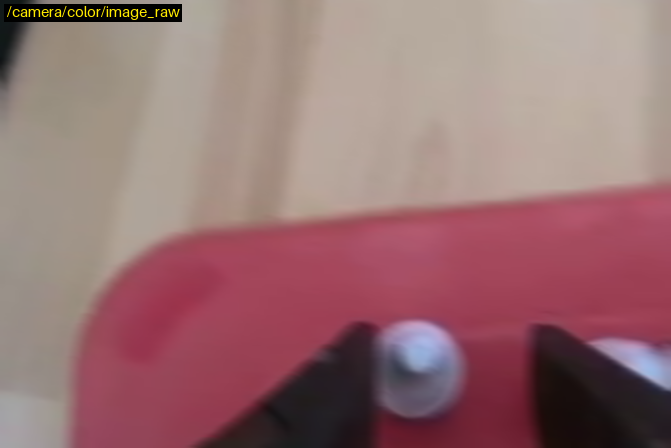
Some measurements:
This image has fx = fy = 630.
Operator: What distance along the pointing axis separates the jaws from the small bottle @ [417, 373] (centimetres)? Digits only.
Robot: 0.6
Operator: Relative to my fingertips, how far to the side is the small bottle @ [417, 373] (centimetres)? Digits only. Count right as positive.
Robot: -0.7
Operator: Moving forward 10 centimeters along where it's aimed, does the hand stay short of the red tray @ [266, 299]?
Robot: nope
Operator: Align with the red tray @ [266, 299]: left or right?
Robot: left
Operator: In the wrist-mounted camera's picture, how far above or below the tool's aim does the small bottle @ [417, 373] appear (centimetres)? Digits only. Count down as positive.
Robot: 0.5
